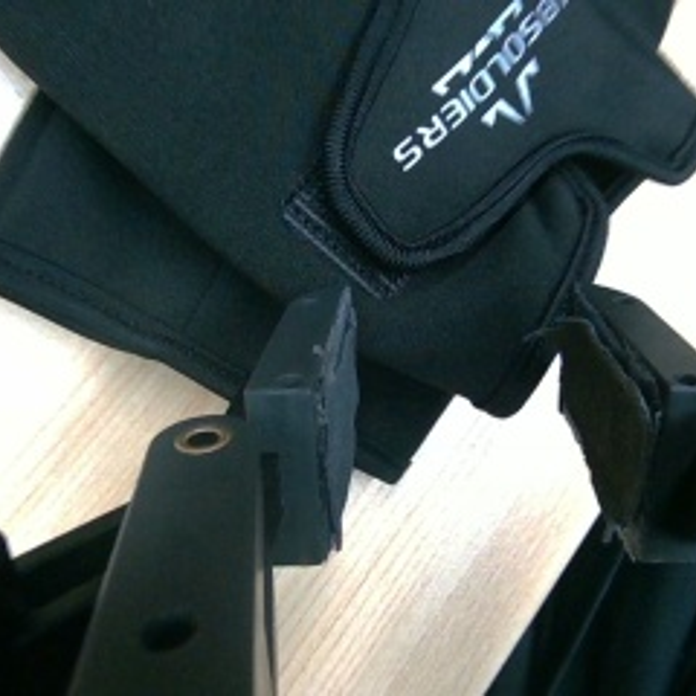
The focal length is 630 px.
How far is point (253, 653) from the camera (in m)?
0.047
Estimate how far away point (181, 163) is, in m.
0.105
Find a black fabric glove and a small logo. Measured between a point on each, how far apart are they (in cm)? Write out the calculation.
Black fabric glove: at (274, 152), depth ≈ 10.6 cm
Small logo: at (500, 65), depth ≈ 11.1 cm
Difference across the image ≈ 4.2 cm
Depth difference = 11.1 − 10.6 = 0.5 cm
Total distance = √(difference across the image² + depth difference²) = √(4.2² + 0.5²) = 4.2 cm
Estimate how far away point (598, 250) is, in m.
0.110
